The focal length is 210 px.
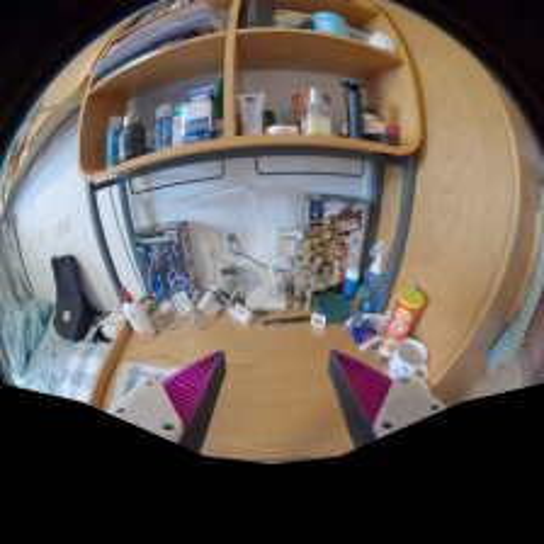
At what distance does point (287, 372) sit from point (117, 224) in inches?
31.58

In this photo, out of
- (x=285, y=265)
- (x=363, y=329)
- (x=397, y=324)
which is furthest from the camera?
(x=285, y=265)

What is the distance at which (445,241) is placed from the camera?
1.180ft

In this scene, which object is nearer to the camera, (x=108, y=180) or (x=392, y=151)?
(x=392, y=151)

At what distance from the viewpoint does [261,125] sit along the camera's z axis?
0.373 metres

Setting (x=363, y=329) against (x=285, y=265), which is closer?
(x=363, y=329)

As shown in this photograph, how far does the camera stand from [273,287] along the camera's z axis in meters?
0.811

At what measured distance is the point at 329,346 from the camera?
23.37 inches

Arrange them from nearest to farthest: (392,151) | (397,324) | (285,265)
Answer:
(392,151), (397,324), (285,265)

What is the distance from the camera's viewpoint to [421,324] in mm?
461

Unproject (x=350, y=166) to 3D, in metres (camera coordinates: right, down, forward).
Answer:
(0.265, -0.354, 0.620)

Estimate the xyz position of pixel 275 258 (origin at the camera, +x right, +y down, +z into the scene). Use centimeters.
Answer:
(1.1, -4.6, 77.0)

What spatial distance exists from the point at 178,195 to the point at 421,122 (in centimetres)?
76.5

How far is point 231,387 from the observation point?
488mm

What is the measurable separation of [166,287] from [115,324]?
1.004 ft

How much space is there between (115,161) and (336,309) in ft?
2.660

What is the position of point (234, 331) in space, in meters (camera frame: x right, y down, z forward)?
(-0.123, 0.195, 0.662)

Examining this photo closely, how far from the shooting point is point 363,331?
59.7 centimetres

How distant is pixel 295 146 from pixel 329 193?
24.7cm

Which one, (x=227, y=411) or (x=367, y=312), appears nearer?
(x=227, y=411)

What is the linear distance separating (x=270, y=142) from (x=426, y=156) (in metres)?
0.384

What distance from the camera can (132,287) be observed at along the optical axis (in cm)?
82.3

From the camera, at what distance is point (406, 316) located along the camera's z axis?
431 mm
